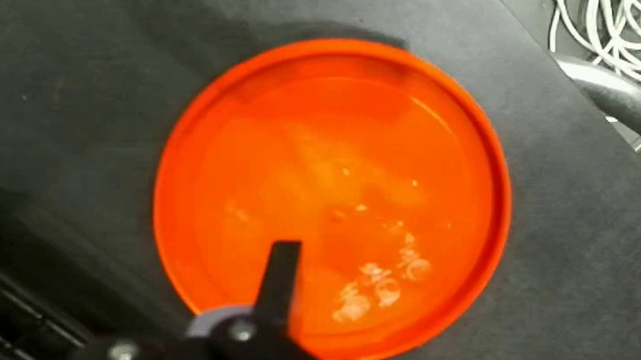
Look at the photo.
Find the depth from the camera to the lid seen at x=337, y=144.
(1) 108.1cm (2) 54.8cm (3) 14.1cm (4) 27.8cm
4
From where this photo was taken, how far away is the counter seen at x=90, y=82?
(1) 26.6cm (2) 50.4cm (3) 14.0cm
1
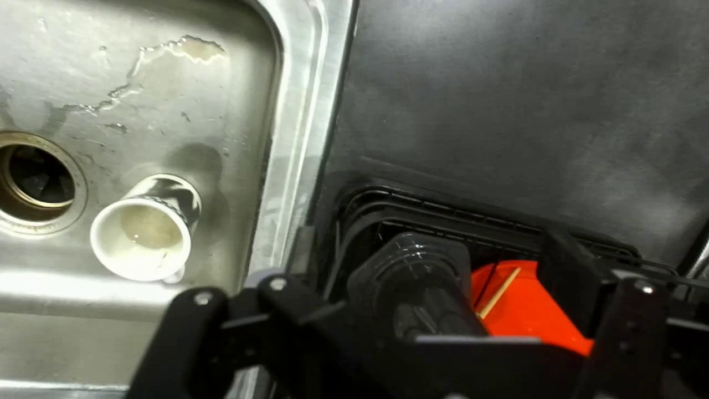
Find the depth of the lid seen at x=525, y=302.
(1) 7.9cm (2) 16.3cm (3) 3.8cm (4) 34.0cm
4
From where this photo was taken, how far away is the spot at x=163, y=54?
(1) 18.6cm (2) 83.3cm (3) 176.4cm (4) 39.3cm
4
